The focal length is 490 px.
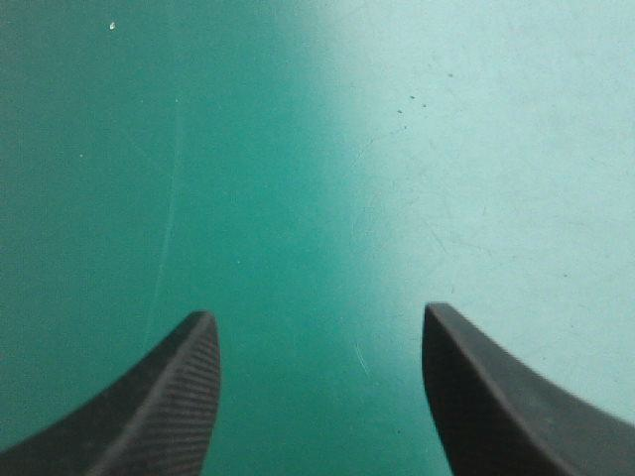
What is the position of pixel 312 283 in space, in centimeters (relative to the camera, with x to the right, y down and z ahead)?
(-0.1, 4.4, 30.9)

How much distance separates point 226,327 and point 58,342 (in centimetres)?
11.7

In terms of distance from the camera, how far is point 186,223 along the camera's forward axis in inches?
13.38

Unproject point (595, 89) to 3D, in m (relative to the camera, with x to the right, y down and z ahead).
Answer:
(0.180, -0.079, 0.316)

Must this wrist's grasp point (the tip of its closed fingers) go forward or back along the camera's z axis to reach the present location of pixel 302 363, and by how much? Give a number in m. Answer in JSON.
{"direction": "forward", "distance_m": 0.174}

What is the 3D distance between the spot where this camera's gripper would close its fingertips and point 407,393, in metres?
0.180

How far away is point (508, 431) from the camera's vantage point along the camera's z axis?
0.231ft

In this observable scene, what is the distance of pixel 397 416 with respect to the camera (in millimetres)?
275

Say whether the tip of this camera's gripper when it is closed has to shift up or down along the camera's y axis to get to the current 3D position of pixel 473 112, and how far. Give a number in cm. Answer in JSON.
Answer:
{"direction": "up", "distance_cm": 9.9}

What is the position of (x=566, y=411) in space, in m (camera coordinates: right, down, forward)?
(0.037, 0.029, 0.072)

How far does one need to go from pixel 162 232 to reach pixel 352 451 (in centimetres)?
18.6

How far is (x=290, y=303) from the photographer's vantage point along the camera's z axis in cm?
30.7

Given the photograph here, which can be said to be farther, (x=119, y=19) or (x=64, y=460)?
(x=119, y=19)

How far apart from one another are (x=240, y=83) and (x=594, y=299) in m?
0.273

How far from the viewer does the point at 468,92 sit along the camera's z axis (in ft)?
1.088

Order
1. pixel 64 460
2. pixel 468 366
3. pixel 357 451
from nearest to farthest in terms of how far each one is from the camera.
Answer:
1. pixel 64 460
2. pixel 468 366
3. pixel 357 451

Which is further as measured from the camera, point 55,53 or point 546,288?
point 55,53

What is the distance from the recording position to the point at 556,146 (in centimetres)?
30.8

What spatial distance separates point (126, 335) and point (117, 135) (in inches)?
5.97

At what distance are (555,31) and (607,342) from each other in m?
0.204

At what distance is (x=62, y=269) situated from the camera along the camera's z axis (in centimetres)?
34.7

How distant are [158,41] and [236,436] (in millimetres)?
301

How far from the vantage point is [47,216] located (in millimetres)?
363

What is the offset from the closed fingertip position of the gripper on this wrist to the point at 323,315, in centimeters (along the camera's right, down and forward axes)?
(0.5, 3.1, 18.1)

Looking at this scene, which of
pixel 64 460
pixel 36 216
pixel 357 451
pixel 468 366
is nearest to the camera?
pixel 64 460

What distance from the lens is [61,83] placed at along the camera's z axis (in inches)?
15.82
